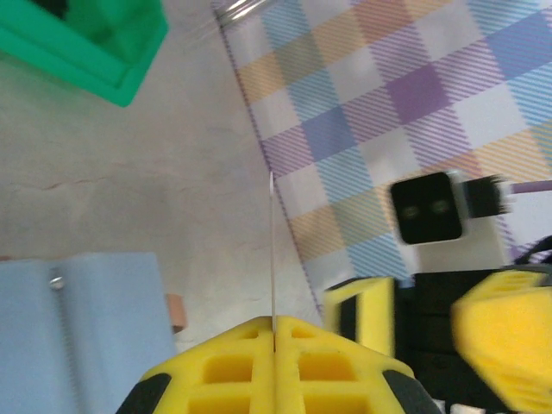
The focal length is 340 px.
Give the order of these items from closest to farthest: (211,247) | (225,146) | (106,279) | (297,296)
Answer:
(106,279)
(211,247)
(225,146)
(297,296)

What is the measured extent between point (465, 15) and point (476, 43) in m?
0.057

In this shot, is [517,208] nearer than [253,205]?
No

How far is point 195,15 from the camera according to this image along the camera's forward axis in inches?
22.36

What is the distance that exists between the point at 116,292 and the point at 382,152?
0.549m

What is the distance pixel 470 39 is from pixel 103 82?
62.5 centimetres

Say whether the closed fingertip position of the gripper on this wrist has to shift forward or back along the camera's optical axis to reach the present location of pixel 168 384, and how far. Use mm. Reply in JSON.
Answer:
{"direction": "back", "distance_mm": 33}

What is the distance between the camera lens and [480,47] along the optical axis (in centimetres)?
58.2

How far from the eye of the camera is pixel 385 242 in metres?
0.618

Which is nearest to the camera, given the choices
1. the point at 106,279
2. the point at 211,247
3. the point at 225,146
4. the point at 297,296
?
the point at 106,279

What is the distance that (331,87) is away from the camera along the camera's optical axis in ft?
2.207

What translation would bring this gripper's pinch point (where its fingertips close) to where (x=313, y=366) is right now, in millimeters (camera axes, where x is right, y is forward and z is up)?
(8, -22, 2)

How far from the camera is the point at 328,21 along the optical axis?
68.3 cm

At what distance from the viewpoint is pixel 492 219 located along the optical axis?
0.626 feet

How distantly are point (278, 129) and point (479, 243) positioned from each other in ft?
1.826

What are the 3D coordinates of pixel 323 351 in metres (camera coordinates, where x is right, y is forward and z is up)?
(0.011, 0.071, -0.030)

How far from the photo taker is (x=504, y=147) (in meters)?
0.561

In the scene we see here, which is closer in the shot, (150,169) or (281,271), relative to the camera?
(150,169)

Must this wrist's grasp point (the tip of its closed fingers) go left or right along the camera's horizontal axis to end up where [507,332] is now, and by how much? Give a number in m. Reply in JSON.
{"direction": "right", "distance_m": 0.078}

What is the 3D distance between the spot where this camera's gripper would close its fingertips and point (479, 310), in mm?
74

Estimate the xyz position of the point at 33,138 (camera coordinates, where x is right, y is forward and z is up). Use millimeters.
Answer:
(-142, 200, 42)

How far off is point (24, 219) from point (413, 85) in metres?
0.633

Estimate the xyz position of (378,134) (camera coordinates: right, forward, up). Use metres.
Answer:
(0.201, 0.635, 0.137)

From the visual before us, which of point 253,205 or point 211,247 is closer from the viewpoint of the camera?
point 211,247

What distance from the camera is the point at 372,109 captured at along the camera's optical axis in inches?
25.25

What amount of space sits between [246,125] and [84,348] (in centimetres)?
49.1

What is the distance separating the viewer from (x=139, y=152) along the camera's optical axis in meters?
0.291
